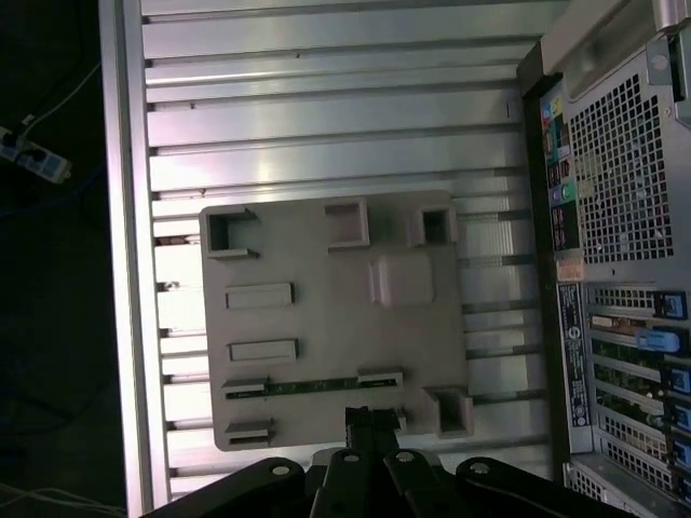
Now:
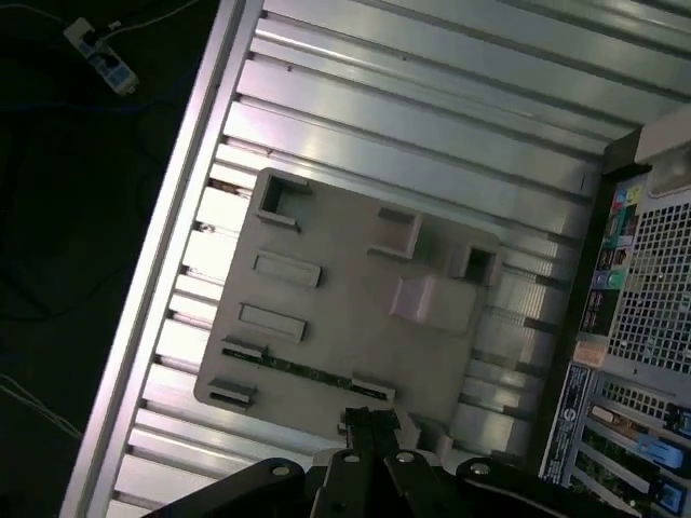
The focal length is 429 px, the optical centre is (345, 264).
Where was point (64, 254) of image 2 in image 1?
[63, 354]
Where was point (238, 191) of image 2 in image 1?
[187, 240]
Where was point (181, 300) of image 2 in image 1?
[172, 362]
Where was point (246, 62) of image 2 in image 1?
[148, 115]
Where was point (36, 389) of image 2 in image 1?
[85, 490]
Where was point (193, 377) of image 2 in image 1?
[210, 430]
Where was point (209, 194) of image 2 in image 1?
[161, 253]
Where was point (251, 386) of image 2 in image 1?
[267, 419]
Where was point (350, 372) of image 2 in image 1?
[354, 370]
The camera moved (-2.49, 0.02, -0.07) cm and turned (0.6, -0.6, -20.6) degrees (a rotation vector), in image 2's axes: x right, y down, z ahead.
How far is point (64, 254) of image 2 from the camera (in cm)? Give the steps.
In image 1: (63, 354)
Lens distortion: small
With the camera's turn undone = (63, 354) rotated by (-0.6, 0.6, 20.6) degrees = (55, 254)
Parallax in x = 55 − 64 = -9 px, too small to triangulate
Depth by eye ≈ 117.3 cm
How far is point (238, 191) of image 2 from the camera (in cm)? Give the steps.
In image 1: (187, 240)
Lens distortion: small
With the camera's turn undone = (187, 240) rotated by (-0.6, 0.6, 20.6) degrees = (210, 192)
Parallax in x = 210 − 238 = -28 px
Pixels from centre = 210 − 345 = -135 px
Depth = (focal length × move right − pixels from centre × move ahead) ÷ parallax = (429 × (-2.49) − (-135) × (-0.07)) ÷ (-28) = (-1068.21 − 9.45) ÷ (-28) = -1077.66 ÷ (-28) = 38.5 cm
